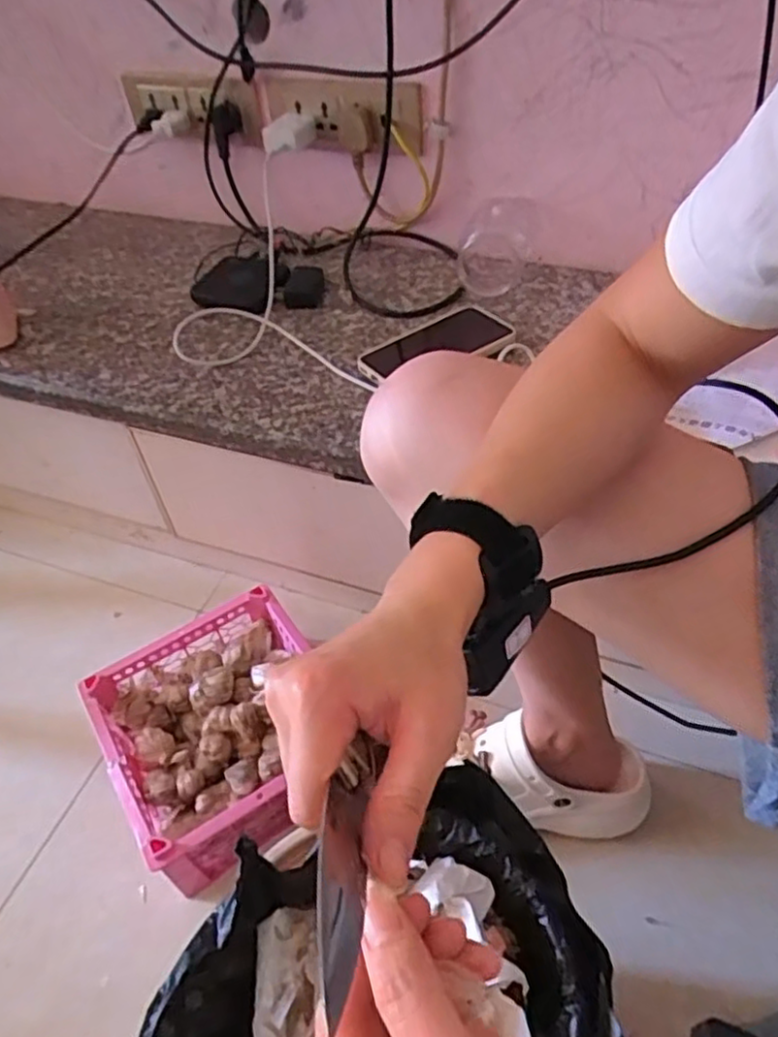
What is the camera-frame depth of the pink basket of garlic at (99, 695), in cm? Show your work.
Edge pixels: (100, 752), (307, 642)
Actual size across the line of sight ≈ 24.7 cm
Size in pixels = √((307 − 100)² + (752 − 642)²) = 234 px
Focal length ≈ 680 px
Depth = focal length × actual size ÷ size in pixels = 680 × 24.7 ÷ 234 = 71.8 cm
